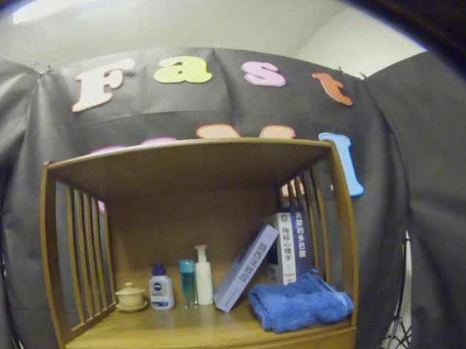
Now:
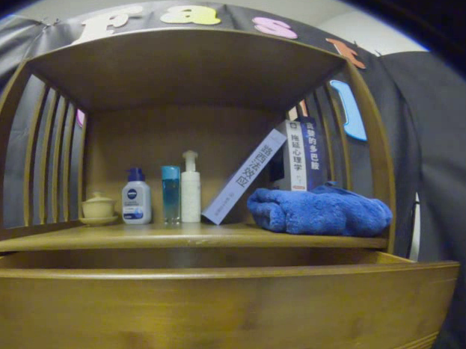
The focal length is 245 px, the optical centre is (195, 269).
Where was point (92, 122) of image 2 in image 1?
[111, 210]
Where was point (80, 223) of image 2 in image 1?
[118, 309]
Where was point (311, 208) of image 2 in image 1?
[288, 316]
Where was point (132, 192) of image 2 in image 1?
[157, 285]
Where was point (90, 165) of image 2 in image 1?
[117, 253]
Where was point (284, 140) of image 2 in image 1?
[276, 234]
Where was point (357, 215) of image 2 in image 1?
[323, 314]
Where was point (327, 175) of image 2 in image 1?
[311, 261]
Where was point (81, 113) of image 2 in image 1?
[101, 204]
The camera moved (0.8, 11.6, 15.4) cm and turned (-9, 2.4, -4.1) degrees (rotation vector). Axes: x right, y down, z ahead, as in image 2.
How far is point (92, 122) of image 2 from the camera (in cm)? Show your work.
Same point in image 1: (111, 210)
Lens distortion: too large to triangulate
Depth by eye ~ 49.6 cm
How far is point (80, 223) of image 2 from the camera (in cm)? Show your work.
Same point in image 1: (118, 309)
Lens distortion: too large to triangulate
Depth by eye ~ 50.1 cm
